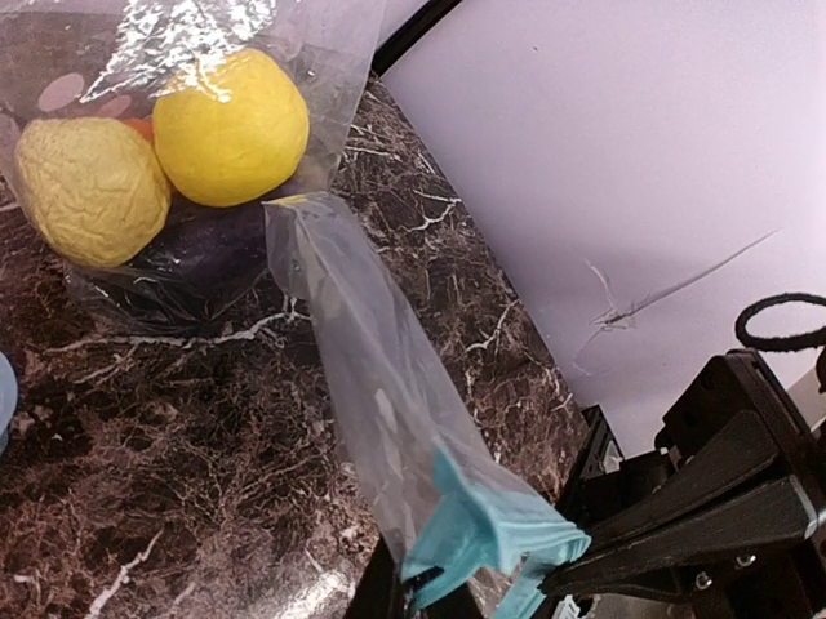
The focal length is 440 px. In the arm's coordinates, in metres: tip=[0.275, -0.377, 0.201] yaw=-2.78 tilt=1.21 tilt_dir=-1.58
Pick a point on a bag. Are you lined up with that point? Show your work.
Bag: pixel (199, 76)
Spot straight below the gripper: (179, 553)
Gap right in the picture ≈ -0.091 m (measured parallel to the ground, though from here the point appears right of the landing spot)
Gap up in the picture ≈ 0.158 m
Picture right, in the arm's axes = (cos(yaw), sin(yaw)) = (cos(-2.78), sin(-2.78)) = (-0.935, -0.354)
Picture up, in the arm's axes = (-sin(yaw), cos(yaw)) = (0.354, -0.935)
Move = gap right × picture right + gap up × picture up = -0.091 × (-0.935, -0.354) + 0.158 × (0.354, -0.935) = (0.141, -0.116) m
Target = tip + move = (0.275, -0.377) + (0.141, -0.116) = (0.416, -0.493) m
Distance to move = √(0.141² + (-0.116)²) = 0.183 m
Lined up (within 0.02 m)? 0.183 ≥ 0.02, so no
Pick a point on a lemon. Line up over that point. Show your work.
Lemon: pixel (230, 123)
Spot straight below the gripper: (179, 553)
Gap right in the picture ≈ -0.069 m (measured parallel to the ground, though from here the point appears right of the landing spot)
Gap up in the picture ≈ 0.147 m
Picture right, in the arm's axes = (cos(yaw), sin(yaw)) = (cos(-2.78), sin(-2.78)) = (-0.935, -0.354)
Picture up, in the arm's axes = (-sin(yaw), cos(yaw)) = (0.354, -0.935)
Move = gap right × picture right + gap up × picture up = -0.069 × (-0.935, -0.354) + 0.147 × (0.354, -0.935) = (0.117, -0.113) m
Target = tip + move = (0.275, -0.377) + (0.117, -0.113) = (0.392, -0.490) m
Distance to move = √(0.117² + (-0.113)²) = 0.163 m
Lined up already (within 0.02 m)? 0.163 ≥ 0.02, so no
